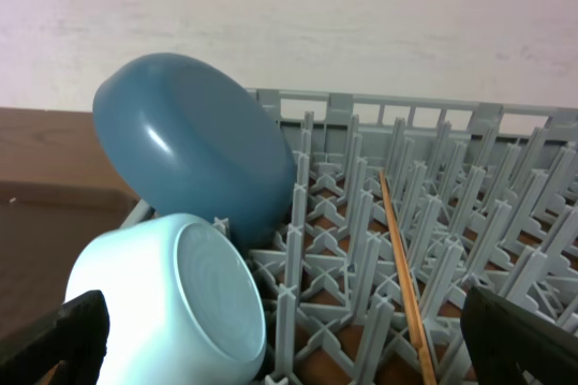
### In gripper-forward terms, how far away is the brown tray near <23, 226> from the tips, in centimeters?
24.2cm or so.

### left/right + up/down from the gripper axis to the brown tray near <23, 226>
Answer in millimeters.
You'd move 278mm to the left and 114mm down.

